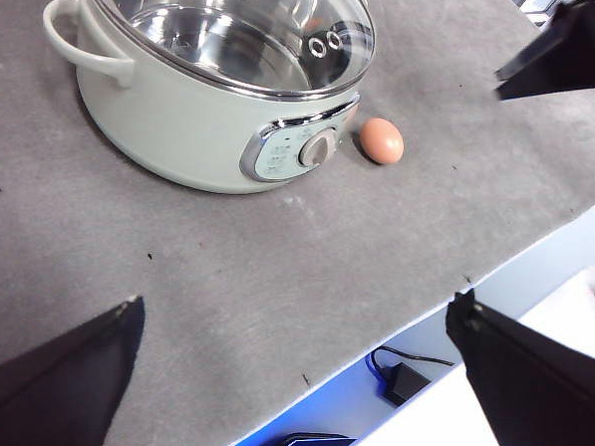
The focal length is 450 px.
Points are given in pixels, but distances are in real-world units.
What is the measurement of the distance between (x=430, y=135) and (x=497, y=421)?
20.57 inches

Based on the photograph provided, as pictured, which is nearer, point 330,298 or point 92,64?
point 92,64

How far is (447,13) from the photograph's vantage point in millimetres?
794

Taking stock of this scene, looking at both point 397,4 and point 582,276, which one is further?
point 397,4

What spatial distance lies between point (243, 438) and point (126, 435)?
0.078m

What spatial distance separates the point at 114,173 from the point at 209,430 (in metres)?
0.223

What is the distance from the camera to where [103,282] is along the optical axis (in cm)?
34.1

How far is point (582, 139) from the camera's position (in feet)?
2.410

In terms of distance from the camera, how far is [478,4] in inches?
33.83

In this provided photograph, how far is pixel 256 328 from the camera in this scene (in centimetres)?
36.6

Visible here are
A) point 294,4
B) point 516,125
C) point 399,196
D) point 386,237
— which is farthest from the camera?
point 516,125

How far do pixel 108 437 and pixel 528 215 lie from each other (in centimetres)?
52.6

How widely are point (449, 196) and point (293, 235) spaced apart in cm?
22.2

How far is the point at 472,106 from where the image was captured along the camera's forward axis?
2.181 feet

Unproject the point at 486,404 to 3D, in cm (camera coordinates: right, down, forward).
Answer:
(4.7, 4.5, 11.4)

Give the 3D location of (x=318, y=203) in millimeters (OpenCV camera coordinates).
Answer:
(21, -20, 459)

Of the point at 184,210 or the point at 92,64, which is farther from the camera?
the point at 184,210

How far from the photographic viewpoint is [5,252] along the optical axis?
327 millimetres

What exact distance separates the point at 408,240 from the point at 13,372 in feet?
1.404

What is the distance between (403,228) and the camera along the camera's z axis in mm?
486

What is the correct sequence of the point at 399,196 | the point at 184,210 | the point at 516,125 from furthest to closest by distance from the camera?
the point at 516,125
the point at 399,196
the point at 184,210

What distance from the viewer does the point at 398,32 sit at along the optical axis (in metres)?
0.696

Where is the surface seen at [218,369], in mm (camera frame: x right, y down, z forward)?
(-58, 109, 338)
